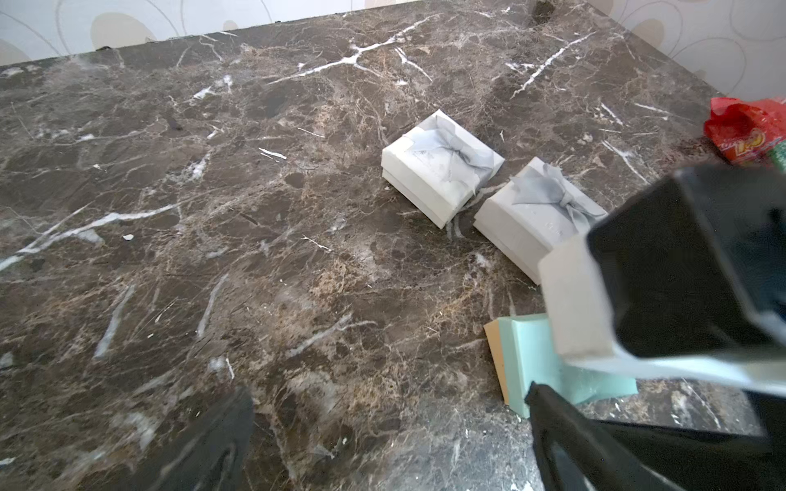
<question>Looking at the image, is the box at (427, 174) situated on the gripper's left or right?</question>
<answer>Right</answer>
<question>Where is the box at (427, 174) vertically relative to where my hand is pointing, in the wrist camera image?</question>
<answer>Up by 3.7 centimetres</answer>
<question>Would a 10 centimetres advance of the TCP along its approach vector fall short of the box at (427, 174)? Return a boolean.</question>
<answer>True</answer>
